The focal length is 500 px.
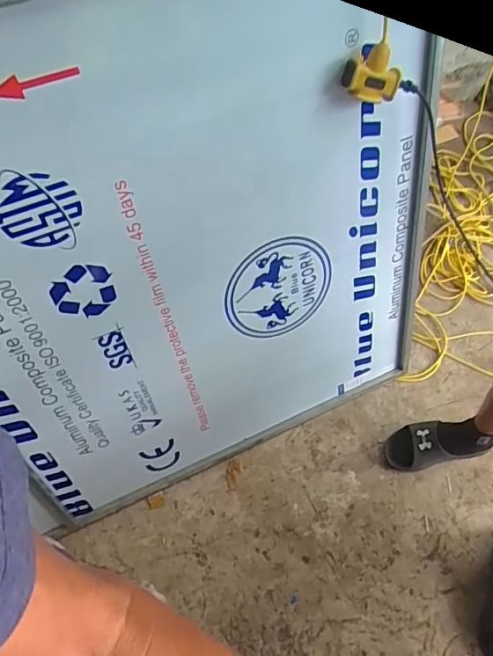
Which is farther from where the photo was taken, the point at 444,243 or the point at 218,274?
the point at 444,243

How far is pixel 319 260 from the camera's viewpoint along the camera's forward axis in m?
1.041

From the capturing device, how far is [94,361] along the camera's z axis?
0.954 meters

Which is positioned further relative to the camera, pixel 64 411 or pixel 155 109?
pixel 64 411

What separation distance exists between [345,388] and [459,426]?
301mm

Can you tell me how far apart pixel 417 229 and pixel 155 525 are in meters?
0.943

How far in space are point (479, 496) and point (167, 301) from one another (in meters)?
0.935

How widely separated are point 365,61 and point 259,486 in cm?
97.6

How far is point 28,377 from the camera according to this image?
2.992 ft

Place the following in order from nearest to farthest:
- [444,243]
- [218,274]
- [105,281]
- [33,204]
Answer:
[33,204], [105,281], [218,274], [444,243]

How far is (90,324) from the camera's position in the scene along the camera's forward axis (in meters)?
0.898

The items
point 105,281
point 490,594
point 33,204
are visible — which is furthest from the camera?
point 490,594

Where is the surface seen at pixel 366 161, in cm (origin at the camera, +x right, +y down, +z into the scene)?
(23.1, -32.1, 95.4)

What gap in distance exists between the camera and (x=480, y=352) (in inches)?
57.73

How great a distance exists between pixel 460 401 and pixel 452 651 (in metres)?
0.600

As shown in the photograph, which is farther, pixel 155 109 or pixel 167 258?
pixel 167 258

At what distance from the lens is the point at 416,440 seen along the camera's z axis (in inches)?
50.01

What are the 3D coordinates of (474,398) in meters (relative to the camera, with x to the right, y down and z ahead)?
(0.632, 0.196, 1.371)

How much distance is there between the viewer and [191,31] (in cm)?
67.4

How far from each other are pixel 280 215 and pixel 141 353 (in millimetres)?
396

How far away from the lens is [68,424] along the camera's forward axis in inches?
40.41

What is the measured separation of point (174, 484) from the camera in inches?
50.08

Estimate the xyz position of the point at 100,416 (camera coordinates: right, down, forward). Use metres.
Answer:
(-0.309, 0.188, 1.050)
